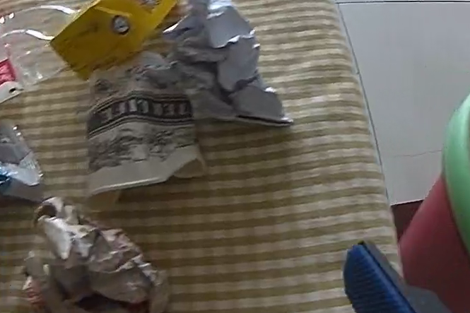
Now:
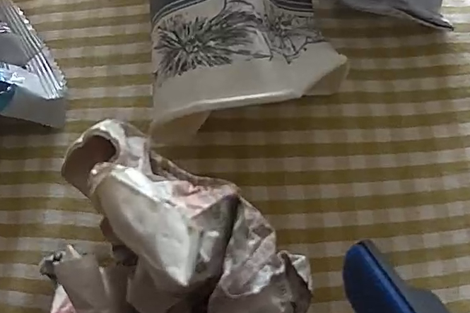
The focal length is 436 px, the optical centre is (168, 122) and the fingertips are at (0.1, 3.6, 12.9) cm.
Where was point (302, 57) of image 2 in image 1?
[172, 156]
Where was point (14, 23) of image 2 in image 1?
[11, 136]
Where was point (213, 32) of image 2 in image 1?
[112, 147]
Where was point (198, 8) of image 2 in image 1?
[106, 134]
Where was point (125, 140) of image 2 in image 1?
[62, 207]
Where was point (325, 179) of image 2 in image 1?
[194, 228]
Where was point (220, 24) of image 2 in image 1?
[116, 143]
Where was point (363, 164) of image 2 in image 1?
[221, 219]
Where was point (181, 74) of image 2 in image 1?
[96, 171]
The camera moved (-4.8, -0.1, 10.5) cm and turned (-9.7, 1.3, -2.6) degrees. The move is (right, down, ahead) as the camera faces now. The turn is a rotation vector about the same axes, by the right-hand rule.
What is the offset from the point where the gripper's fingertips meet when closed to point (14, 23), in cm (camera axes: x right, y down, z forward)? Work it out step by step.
In image 1: (11, 136)
Lens distortion: too large to triangulate
Depth ≈ 18.4 cm
Right of the camera ≈ -6.9 cm
Down from the camera ≈ -4.4 cm
Offset = (right, down, depth) - fingertips = (-6.9, -4.4, 18.4) - (0.1, 3.6, 12.9) = (-7.0, -8.0, 5.5) cm
Between the fingers? no
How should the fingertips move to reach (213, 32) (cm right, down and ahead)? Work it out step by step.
In image 1: (112, 147)
Lens distortion: small
Without the rotation = (112, 147) rotated by (9.7, -1.3, 2.6) degrees = (102, 70)
Disparity in x = 102 - 213 = -111 px
Pixels from centre = 102 - 168 = -66 px
Depth = (focal length · move right - pixels from centre · move ahead) / disparity = (436 · (-4.8) - (-66) · 10.5) / (-111) = (-2092.8 - (-693)) / (-111) = -1399.8 / (-111) = 12.6 cm
Right of the camera = (x - centre x) · depth / focal length = (213 - 168) · 12.6 / 436 = 1.3 cm
Down from the camera = (y - centre y) · depth / focal length = (32 - 122) · 12.6 / 436 = -2.6 cm
Offset = (right, down, depth) - fingertips = (1.3, -2.6, 12.6) - (0.1, 3.6, 12.9) = (1.2, -6.2, -0.3) cm
Between the fingers? no
